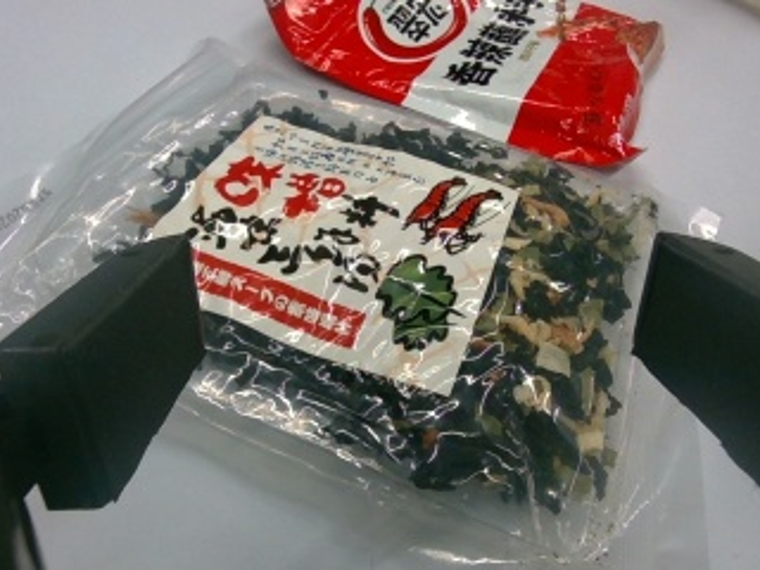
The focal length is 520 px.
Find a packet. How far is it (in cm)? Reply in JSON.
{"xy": [419, 264], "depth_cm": 18.2}
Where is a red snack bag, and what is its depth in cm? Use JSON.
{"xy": [518, 67], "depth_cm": 28.1}
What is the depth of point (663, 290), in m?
0.087
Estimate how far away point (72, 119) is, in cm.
24.9
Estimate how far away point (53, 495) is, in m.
0.066
